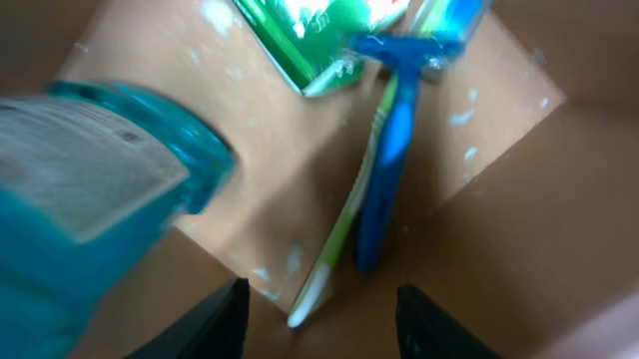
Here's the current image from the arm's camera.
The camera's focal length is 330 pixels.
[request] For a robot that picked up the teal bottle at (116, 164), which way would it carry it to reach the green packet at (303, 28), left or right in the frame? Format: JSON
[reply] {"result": "right"}
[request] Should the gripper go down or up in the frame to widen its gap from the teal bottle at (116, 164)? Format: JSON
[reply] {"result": "down"}
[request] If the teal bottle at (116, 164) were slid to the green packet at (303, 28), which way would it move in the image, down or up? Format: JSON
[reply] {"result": "up"}
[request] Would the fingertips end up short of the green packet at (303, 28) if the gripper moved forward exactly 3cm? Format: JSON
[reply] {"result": true}
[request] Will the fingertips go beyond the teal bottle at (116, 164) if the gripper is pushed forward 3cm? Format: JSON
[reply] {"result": true}
